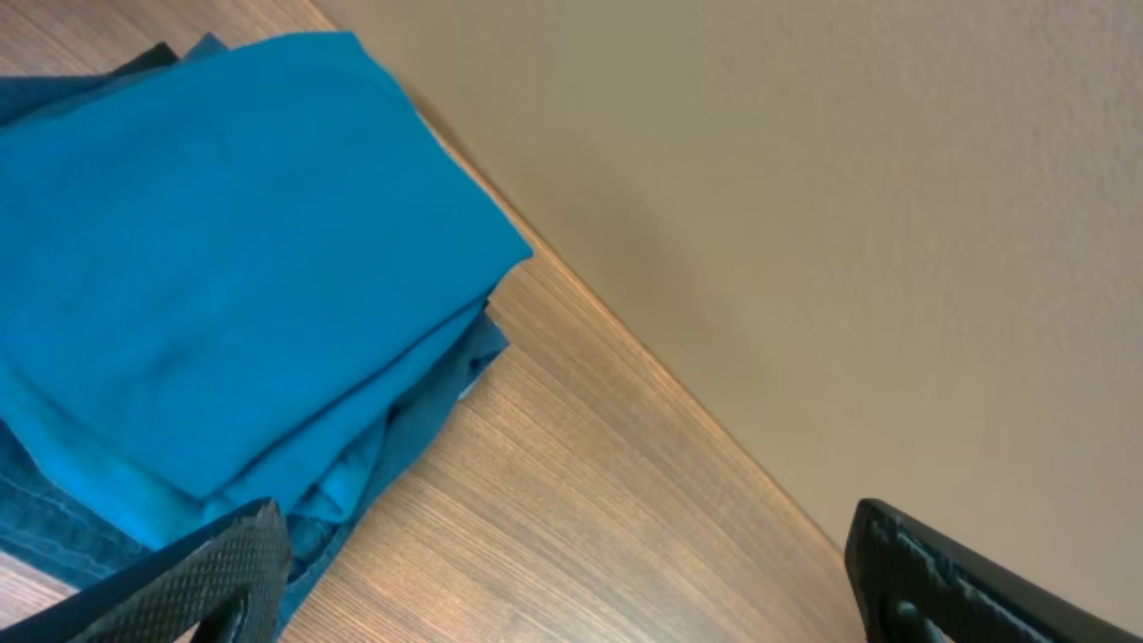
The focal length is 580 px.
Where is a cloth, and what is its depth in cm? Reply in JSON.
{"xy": [259, 250], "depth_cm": 25.4}
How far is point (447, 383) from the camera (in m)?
0.36
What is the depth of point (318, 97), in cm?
29.5
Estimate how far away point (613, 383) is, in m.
0.57
